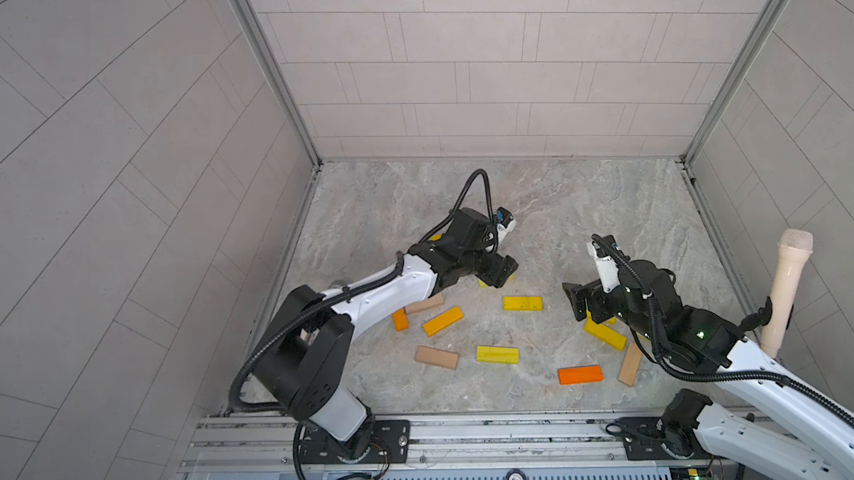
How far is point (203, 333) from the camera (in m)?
0.420
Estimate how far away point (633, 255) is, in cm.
101.7
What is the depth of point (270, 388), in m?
0.446
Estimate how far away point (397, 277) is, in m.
0.565
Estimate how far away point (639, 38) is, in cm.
96.6
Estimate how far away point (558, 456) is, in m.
0.737
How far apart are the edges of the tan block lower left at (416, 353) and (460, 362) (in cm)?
9.8
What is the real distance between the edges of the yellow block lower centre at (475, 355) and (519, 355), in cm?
9.6
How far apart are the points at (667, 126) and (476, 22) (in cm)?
65.1
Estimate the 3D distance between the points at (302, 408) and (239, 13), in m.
0.838
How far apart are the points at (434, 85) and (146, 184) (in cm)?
65.1
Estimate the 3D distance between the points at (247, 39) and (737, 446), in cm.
122.0
